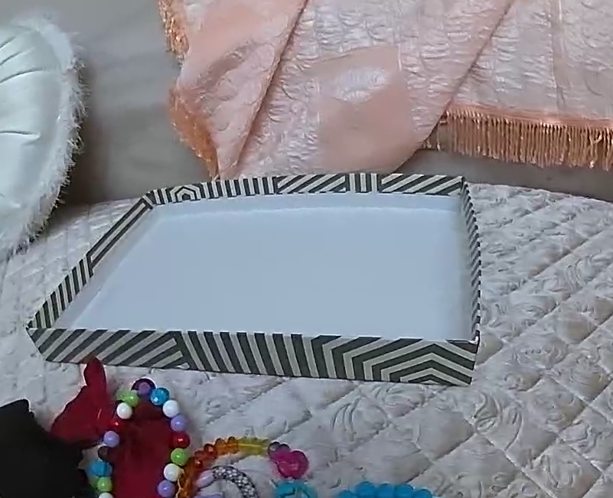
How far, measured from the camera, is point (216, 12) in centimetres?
50.1

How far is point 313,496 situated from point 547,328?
19.7 centimetres

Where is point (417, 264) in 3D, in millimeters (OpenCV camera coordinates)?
(87, 11, 370)

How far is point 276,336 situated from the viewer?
0.27m

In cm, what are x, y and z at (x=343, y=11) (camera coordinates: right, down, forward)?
(3.3, -26.7, 47.5)

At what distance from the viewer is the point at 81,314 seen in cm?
38.8

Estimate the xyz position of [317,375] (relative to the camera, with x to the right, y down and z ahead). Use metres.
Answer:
(0.006, 0.077, 0.279)

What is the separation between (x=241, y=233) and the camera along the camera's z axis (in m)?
0.45

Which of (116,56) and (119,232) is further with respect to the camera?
(116,56)

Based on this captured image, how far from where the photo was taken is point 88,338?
1.008 feet

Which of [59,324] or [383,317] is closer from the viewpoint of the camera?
[383,317]

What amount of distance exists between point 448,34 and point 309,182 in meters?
0.20

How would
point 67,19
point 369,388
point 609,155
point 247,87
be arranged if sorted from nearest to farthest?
point 369,388, point 609,155, point 247,87, point 67,19

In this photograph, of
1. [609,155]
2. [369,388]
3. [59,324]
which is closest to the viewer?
[369,388]

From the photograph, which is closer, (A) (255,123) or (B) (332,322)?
(B) (332,322)

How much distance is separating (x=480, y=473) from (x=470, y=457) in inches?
0.44

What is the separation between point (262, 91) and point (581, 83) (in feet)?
1.08

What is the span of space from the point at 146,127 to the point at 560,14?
0.53 m

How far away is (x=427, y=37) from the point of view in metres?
0.43

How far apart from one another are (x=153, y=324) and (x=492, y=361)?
25.0 centimetres

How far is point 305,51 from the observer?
50.2 centimetres

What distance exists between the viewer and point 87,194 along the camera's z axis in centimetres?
70.3

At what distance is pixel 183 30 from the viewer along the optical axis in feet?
1.80
